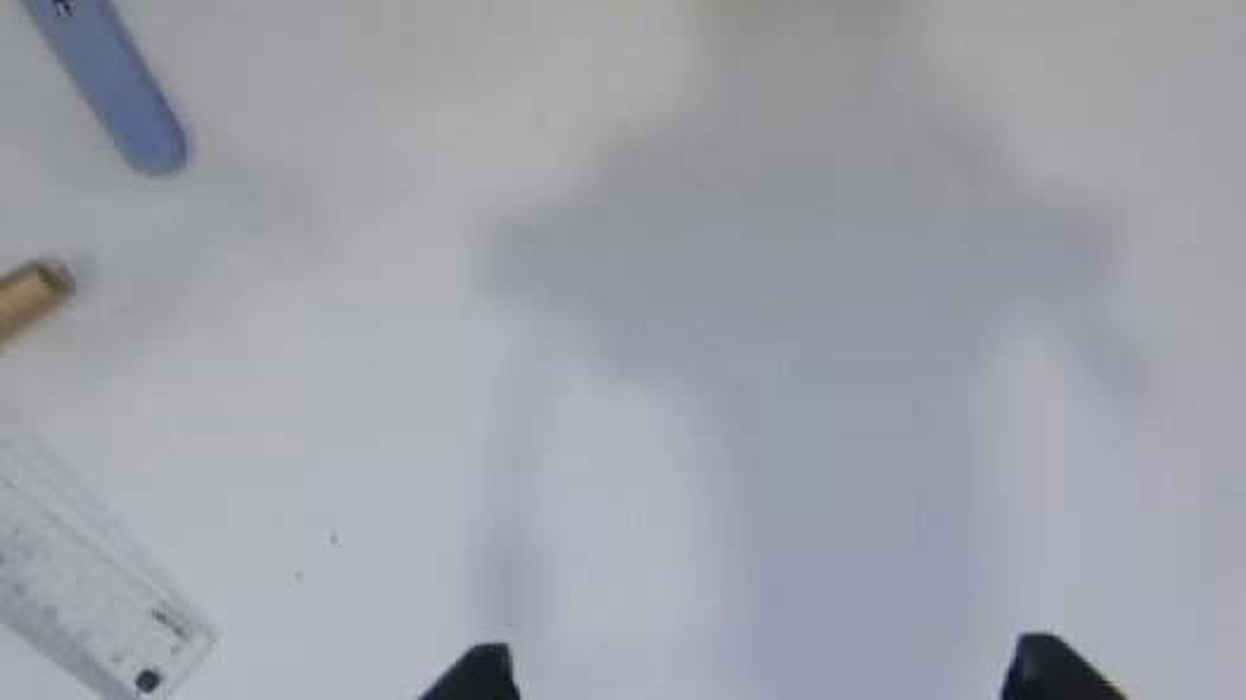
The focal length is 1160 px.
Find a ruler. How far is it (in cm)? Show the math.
Location: (77, 601)
Opposite edges: (30, 644), (113, 546)
Span in pixels = √((113 - 30)² + (644 - 546)²) = 128 px
True span ≈ 3.3 cm
Distance = focal length · true span / span in pixels = 1160 · 3.3 / 128 = 29.9 cm
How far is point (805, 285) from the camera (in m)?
0.316
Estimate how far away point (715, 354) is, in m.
0.315
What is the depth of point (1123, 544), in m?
0.316
